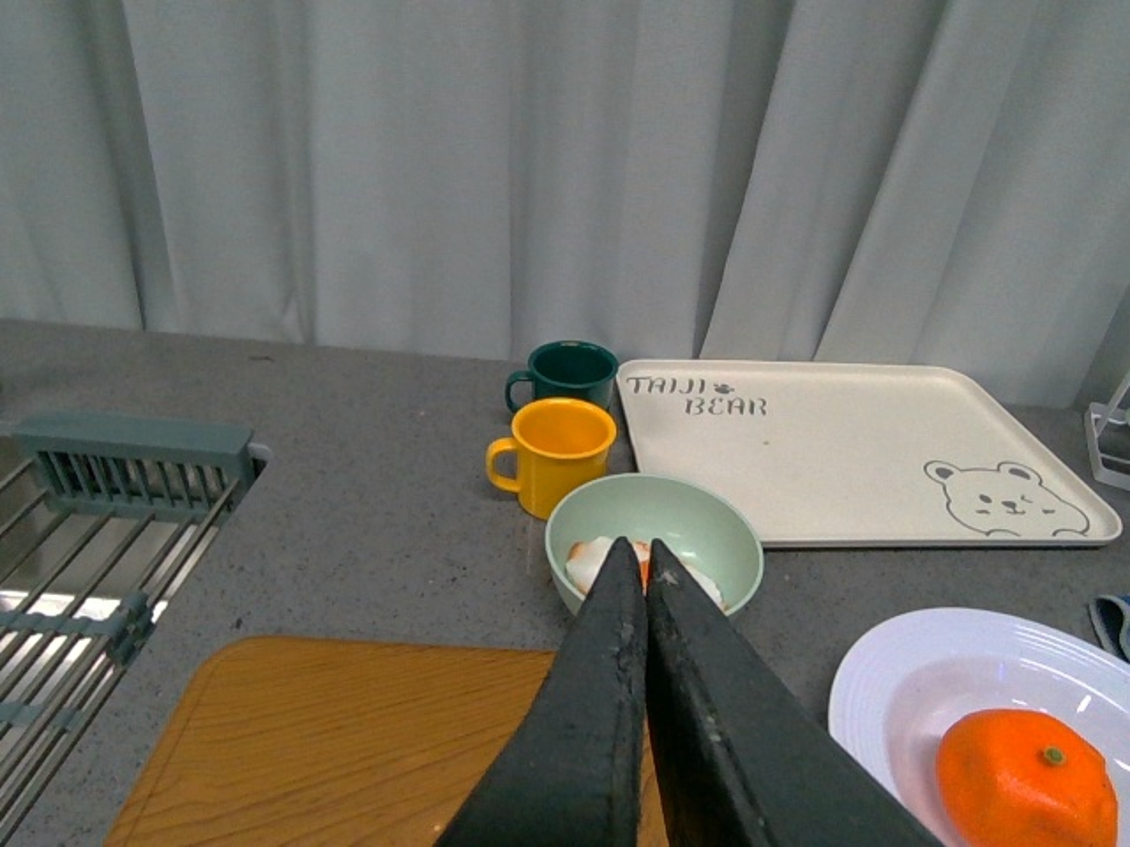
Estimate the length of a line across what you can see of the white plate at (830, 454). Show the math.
Physical span ≈ 39.2 cm
Edges: (634, 450), (1060, 461)
Apparent span = sqrt((1060 - 634)^2 + (461 - 450)^2) = 426 px
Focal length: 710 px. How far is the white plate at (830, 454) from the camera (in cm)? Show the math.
Depth = focal length * physical span / apparent span = 710 * 39.2 / 426 = 65.3 cm
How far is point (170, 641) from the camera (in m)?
0.430
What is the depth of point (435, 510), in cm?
54.6
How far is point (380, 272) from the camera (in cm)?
71.2
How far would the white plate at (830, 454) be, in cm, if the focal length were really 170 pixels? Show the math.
Depth = focal length * physical span / apparent span = 170 * 39.2 / 426 = 15.6 cm
